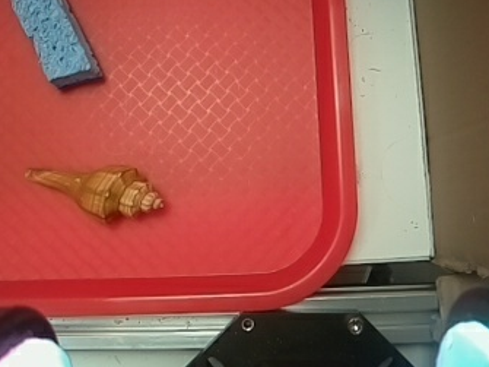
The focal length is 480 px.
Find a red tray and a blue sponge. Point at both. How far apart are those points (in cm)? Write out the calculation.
Red tray: at (225, 244), depth ~ 27.7 cm
Blue sponge: at (54, 29), depth ~ 26.9 cm
Offset across the image ~ 15.5 cm
Depth offset = 27.7 - 26.9 = 0.8 cm
Distance = sqrt(offset across the image**2 + depth offset**2) = sqrt(15.5**2 + 0.8**2) = 15.5 cm
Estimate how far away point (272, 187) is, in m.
0.280
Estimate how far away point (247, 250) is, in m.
0.277
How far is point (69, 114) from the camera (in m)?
0.286
